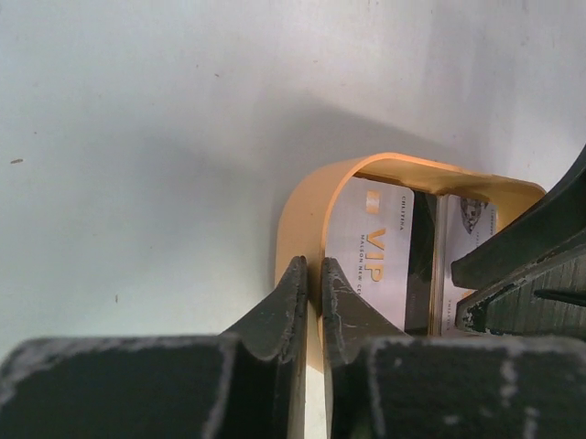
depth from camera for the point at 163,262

15.7 cm.

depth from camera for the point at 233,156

17.2 cm.

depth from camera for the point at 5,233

13.1 cm.

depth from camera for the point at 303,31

19.1 cm.

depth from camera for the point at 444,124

24.7 cm.

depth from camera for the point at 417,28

23.3 cm.

